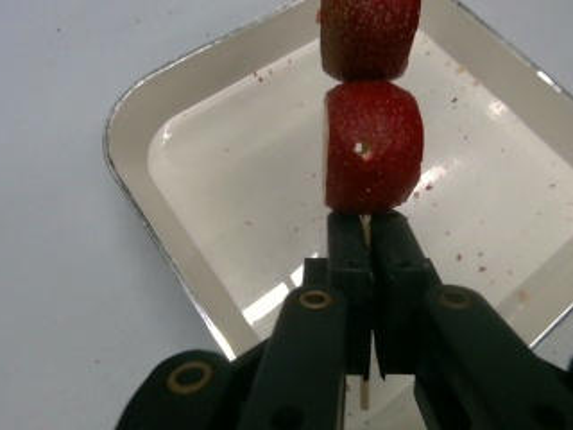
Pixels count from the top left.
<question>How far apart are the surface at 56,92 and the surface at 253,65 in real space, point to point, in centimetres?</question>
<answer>8.2 cm.</answer>
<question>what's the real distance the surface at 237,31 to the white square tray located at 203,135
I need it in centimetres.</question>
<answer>4.2 cm.</answer>
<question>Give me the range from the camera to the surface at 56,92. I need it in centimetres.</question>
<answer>16.7 cm.</answer>
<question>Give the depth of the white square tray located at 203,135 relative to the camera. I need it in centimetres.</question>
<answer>15.4 cm.</answer>
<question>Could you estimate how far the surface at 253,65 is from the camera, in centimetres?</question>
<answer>16.2 cm.</answer>
